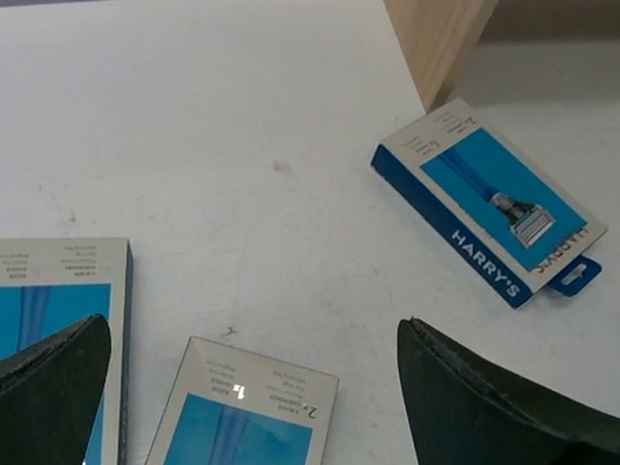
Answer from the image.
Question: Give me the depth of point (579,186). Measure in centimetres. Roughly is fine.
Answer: roughly 56 centimetres

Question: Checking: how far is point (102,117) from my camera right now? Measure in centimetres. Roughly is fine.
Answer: roughly 51 centimetres

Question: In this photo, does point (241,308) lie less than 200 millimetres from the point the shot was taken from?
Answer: no

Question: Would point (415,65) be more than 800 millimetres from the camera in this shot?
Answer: no

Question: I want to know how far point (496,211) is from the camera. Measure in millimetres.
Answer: roughly 487 millimetres

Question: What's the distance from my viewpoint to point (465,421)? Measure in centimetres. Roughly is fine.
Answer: roughly 10 centimetres

